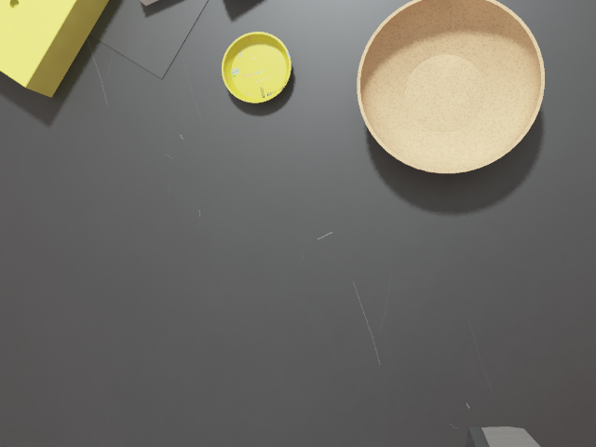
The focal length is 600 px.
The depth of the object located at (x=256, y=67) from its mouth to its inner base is 0.8 centimetres.
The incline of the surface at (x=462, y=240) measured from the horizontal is 0 degrees.
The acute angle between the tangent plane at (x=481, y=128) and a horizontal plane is 26 degrees.
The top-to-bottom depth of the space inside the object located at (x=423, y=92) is 3.1 centimetres.
